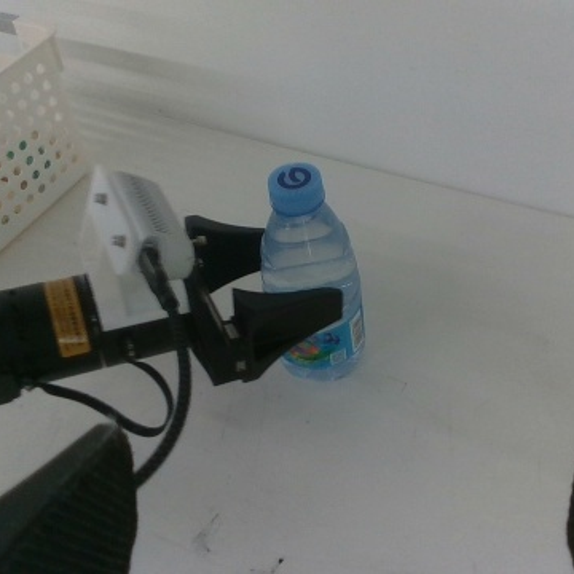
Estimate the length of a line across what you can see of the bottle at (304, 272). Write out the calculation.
Actual size ≈ 5.7 cm
Opposite edges: (264, 282), (356, 261)
Size in pixels = √((356 - 264)² + (282 - 261)²) = 94 px
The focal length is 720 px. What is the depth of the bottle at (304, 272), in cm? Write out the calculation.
Distance = focal length · actual size / size in pixels = 720 · 5.7 / 94 = 43.7 cm
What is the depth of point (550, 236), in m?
0.605
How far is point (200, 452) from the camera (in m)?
0.484
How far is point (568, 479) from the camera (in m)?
0.453
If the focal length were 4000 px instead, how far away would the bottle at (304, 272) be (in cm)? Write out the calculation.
Distance = focal length · actual size / size in pixels = 4000 · 5.7 / 94 = 242.6 cm
